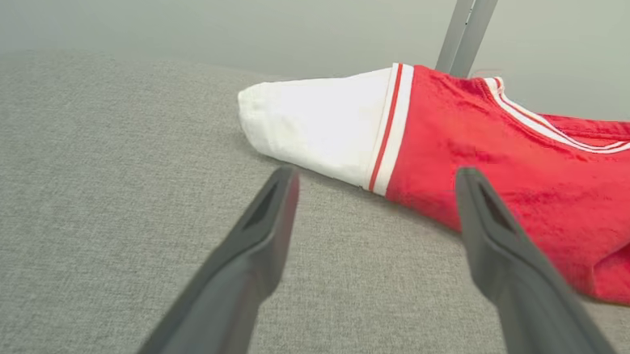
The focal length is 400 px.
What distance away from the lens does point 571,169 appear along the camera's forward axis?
10.57 inches

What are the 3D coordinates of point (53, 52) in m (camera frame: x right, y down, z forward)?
(-0.275, -0.133, 0.435)

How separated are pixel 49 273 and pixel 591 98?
946 millimetres

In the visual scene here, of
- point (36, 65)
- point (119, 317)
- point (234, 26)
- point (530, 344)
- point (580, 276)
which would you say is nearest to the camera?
point (530, 344)

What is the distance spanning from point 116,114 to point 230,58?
438mm

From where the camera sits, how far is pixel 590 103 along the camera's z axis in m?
0.79

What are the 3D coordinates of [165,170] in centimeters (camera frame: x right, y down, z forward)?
(-10.3, -0.5, 28.6)

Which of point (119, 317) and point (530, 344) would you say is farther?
point (119, 317)

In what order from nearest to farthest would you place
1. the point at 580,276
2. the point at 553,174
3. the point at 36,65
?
the point at 580,276 < the point at 553,174 < the point at 36,65

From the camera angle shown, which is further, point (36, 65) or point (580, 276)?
point (36, 65)

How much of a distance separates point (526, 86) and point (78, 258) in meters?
0.82

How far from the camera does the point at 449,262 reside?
0.25 meters

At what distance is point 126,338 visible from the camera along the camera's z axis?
196 millimetres

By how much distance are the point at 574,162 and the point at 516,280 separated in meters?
0.26

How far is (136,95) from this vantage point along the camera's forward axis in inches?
14.38

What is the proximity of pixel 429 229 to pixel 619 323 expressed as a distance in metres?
0.13

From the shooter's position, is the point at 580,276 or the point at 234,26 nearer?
the point at 580,276

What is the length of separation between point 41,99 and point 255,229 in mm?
345

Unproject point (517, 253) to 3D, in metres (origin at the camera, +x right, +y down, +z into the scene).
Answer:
(0.039, 0.015, 0.074)

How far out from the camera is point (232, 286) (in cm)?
7.4

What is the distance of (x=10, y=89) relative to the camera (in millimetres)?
356

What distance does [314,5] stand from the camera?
0.68 meters

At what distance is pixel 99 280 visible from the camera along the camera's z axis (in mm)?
216
